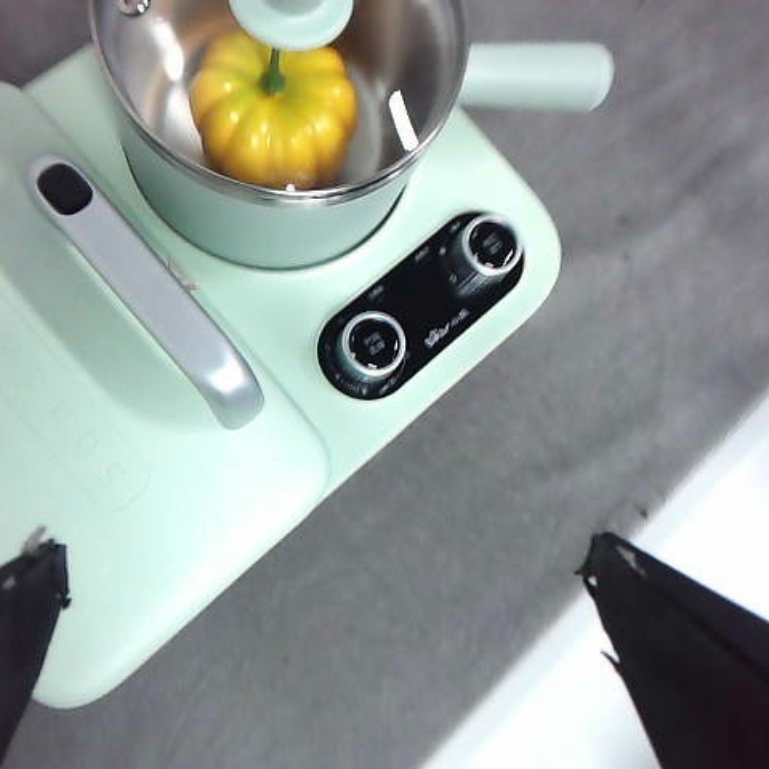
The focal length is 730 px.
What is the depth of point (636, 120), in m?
0.495
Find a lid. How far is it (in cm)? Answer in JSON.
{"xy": [209, 140], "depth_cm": 33.8}
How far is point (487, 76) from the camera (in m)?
0.347
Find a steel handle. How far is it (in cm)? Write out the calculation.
Position in the image: (77, 207)
Opposite edges: (40, 159), (254, 416)
Span in pixels = √((254 - 40)² + (416 - 159)²) = 334 px
Actual span ≈ 13.8 cm
Distance from the camera = focal length · actual span / span in pixels = 730 · 13.8 / 334 = 30.2 cm
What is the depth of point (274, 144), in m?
0.335
